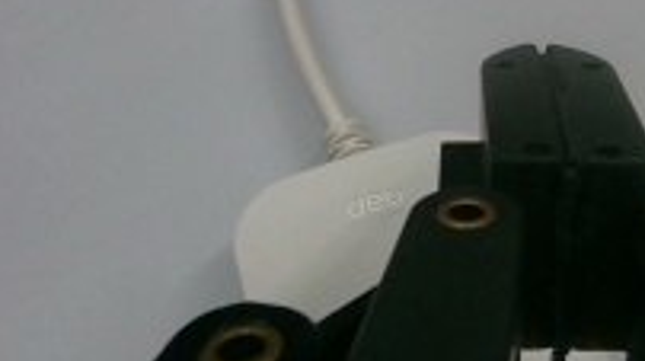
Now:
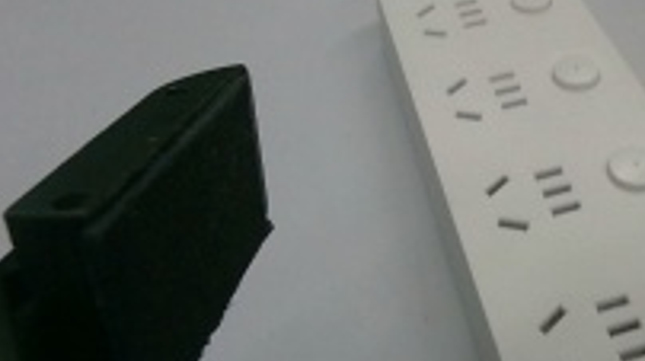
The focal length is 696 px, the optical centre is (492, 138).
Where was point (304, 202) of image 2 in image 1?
out of view
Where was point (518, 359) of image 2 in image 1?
out of view
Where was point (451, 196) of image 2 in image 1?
out of view
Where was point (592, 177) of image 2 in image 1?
out of view
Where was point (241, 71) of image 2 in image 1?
on the gripper
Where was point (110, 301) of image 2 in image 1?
on the gripper
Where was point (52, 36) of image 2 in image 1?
out of view
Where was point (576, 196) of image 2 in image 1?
out of view
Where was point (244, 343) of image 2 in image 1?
out of view
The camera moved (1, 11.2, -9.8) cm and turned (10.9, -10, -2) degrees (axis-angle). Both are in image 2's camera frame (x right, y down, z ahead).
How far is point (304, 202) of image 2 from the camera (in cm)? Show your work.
In image 1: out of view, so can't triangulate
Depth ≈ 22.6 cm
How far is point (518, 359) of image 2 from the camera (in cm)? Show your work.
In image 1: out of view, so can't triangulate
Depth ≈ 15.2 cm
